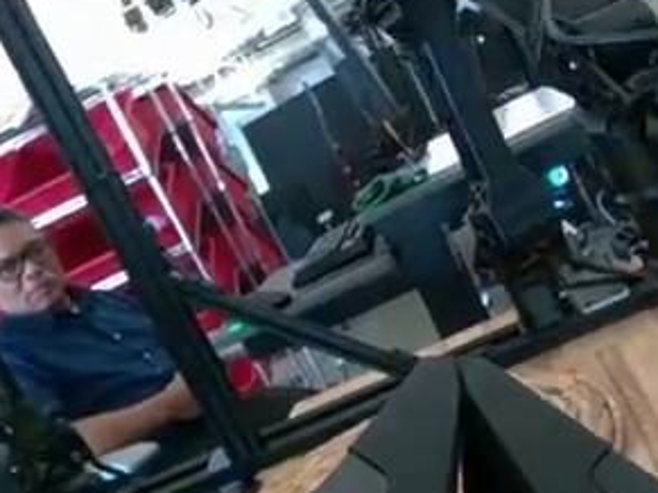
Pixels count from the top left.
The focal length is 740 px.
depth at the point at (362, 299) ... 115.8 cm
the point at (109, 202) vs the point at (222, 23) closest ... the point at (109, 202)
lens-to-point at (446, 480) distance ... 6.7 cm
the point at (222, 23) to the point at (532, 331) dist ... 335.3 cm
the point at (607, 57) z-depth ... 48.5 cm
